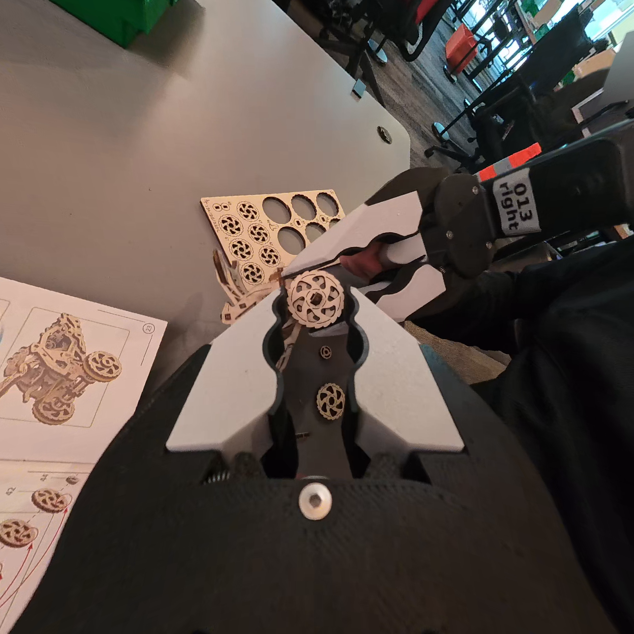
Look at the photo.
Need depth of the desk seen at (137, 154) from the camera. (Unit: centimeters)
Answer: Relative to the camera, the desk seen at (137, 154) sits at a depth of 21.6 cm.
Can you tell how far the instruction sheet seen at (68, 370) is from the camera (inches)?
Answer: The instruction sheet seen at (68, 370) lies at roughly 5.6 in from the camera.
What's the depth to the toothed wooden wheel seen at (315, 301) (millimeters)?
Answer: Relative to the camera, the toothed wooden wheel seen at (315, 301) sits at a depth of 148 mm.
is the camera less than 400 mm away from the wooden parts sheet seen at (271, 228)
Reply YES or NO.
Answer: YES
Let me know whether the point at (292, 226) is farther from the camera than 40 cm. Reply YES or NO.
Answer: NO
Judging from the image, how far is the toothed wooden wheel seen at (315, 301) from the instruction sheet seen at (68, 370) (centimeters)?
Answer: From the toothed wooden wheel seen at (315, 301) to the instruction sheet seen at (68, 370) it is 13.7 cm.
